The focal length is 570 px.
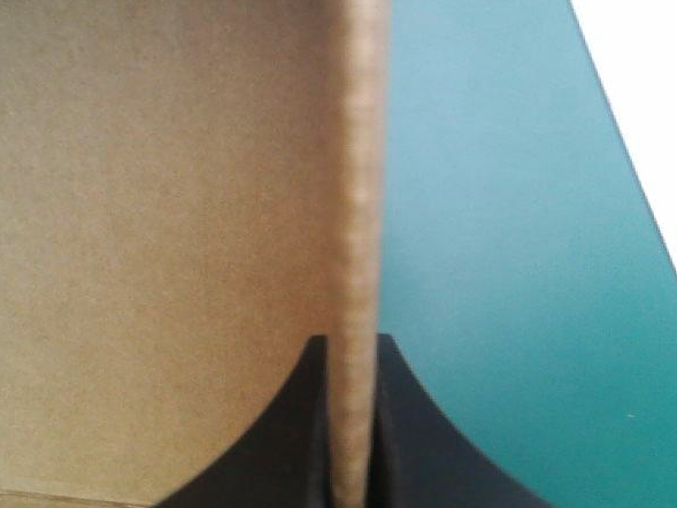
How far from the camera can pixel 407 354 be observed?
27.4 cm

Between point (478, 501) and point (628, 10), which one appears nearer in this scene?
point (478, 501)

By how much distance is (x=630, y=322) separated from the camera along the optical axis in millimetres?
277

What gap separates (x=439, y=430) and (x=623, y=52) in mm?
248

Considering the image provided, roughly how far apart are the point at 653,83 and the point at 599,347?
5.06 inches

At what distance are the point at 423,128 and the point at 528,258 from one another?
80mm

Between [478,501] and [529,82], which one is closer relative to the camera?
[478,501]

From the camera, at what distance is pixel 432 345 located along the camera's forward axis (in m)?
0.28

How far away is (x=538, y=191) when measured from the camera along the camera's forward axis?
27.0 cm

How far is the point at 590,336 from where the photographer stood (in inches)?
10.89

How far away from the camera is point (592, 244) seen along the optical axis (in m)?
0.27

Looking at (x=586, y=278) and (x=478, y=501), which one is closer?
(x=478, y=501)

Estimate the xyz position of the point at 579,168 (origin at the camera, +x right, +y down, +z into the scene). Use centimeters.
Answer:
(11.5, -4.1, 26.9)

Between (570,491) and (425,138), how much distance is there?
0.18 meters

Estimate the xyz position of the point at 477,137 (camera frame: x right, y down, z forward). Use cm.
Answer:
(6.6, -5.5, 26.6)

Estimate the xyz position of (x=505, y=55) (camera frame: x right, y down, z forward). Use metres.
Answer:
(0.078, -0.093, 0.263)

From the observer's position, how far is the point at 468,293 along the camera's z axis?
10.76 inches

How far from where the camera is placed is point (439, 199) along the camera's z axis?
0.27 m

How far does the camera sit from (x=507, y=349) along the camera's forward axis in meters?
0.28

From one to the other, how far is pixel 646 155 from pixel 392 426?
0.24 metres

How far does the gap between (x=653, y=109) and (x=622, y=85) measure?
1.9 cm
